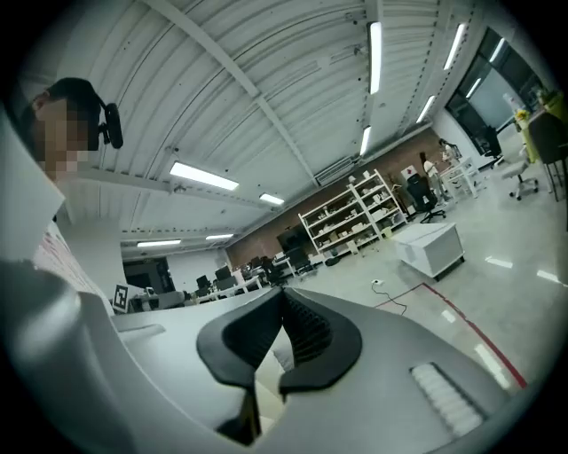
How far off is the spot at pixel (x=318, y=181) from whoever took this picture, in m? about 4.474 metres
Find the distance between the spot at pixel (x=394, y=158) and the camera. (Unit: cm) about 356.4 centimetres
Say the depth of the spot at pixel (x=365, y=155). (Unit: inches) about 153.6 inches
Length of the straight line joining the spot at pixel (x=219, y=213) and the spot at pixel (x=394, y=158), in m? about 6.021 metres
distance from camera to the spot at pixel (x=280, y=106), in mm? about 1608 millimetres
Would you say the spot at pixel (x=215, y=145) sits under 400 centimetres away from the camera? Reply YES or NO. YES
